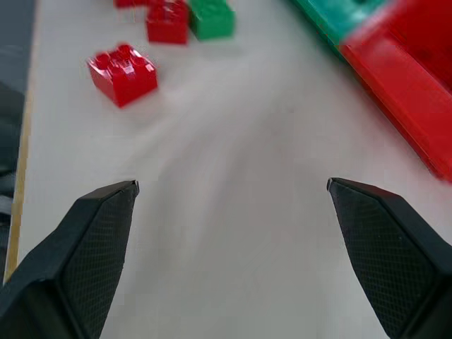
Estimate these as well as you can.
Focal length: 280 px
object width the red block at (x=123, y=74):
3.8 cm
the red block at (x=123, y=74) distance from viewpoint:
17.7 cm
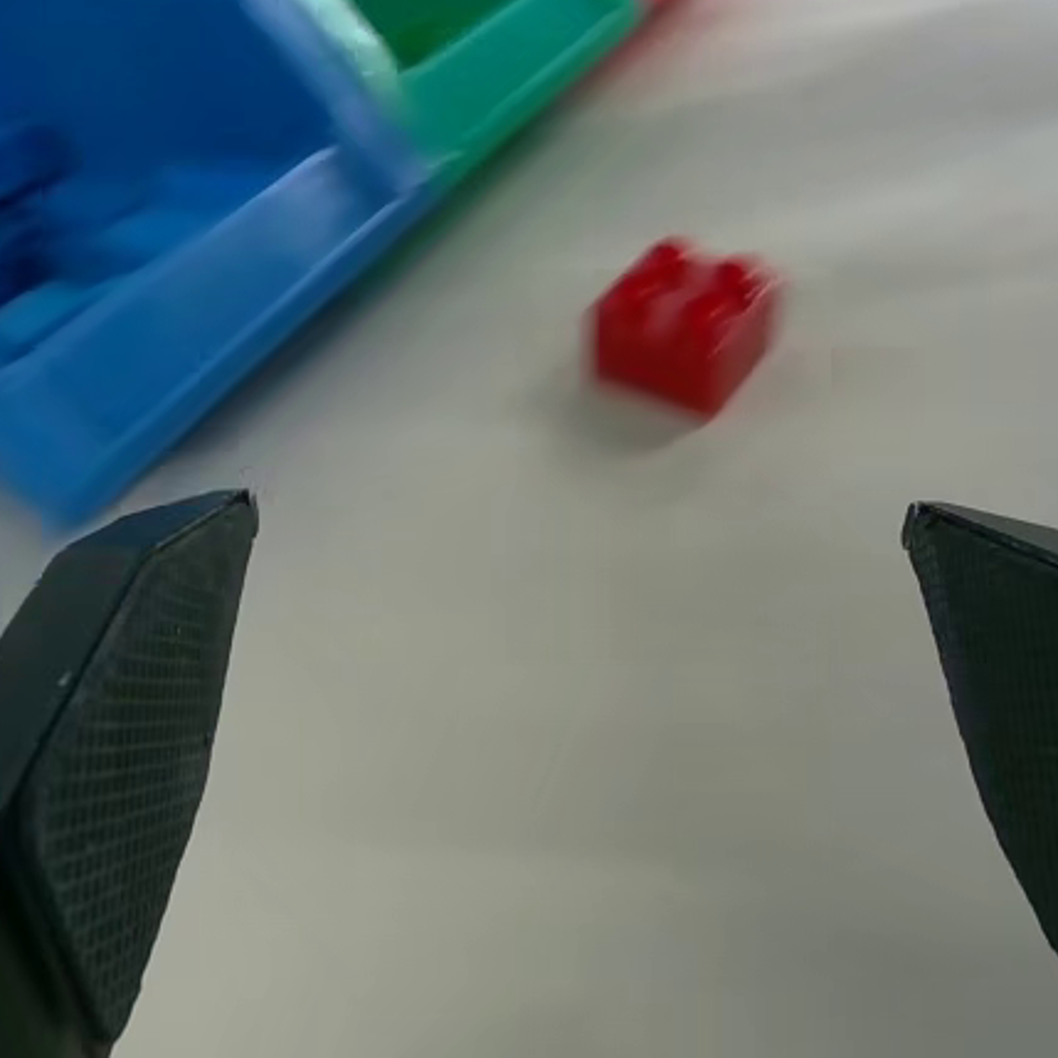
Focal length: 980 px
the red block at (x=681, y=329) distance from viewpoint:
20.5 cm
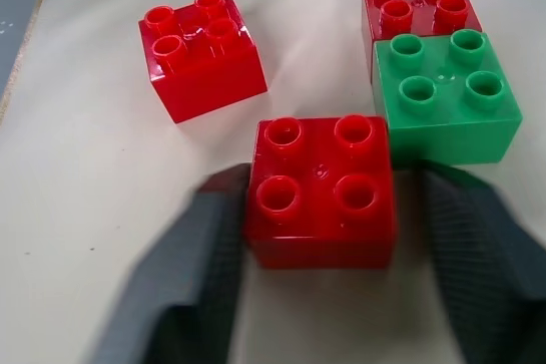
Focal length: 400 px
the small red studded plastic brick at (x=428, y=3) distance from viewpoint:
12.8 cm
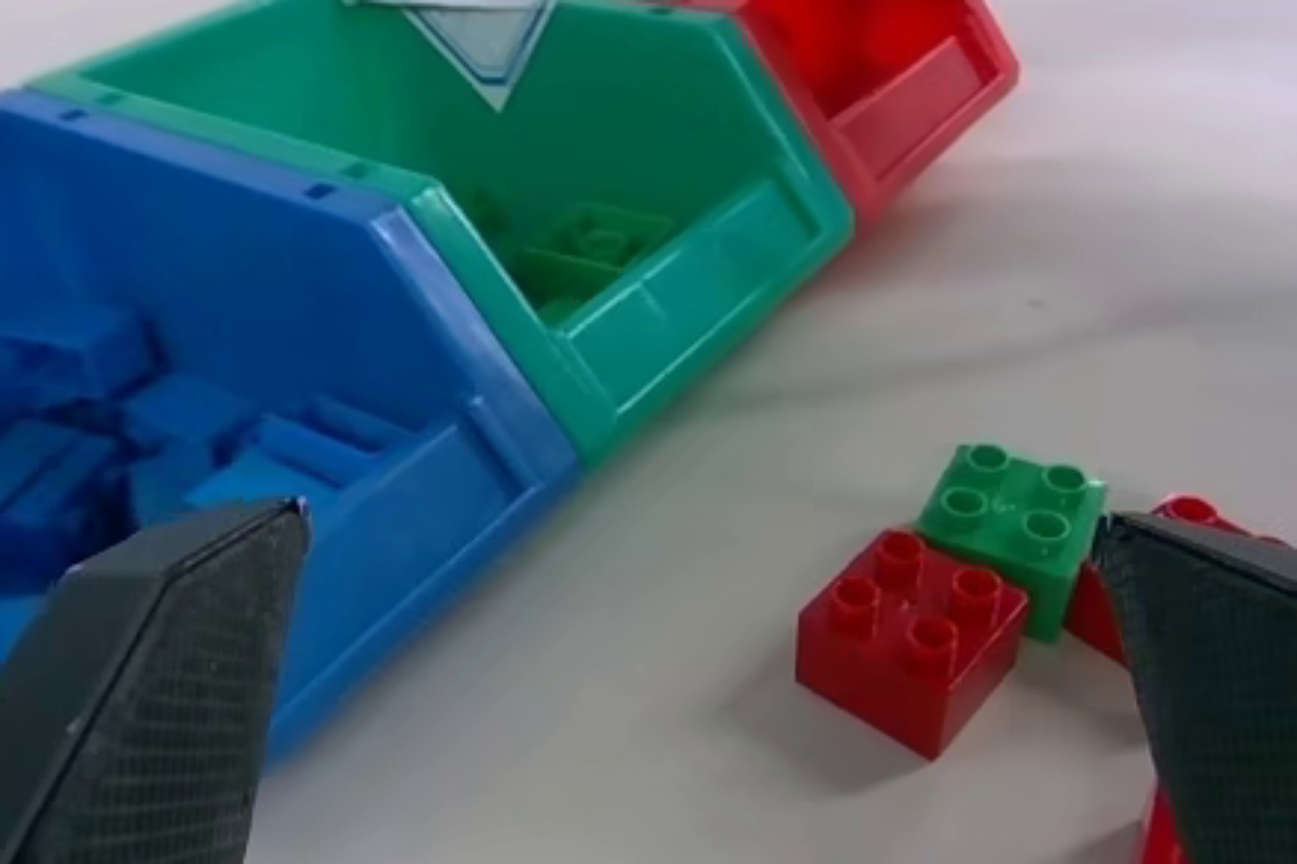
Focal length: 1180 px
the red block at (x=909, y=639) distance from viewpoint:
20.8 cm
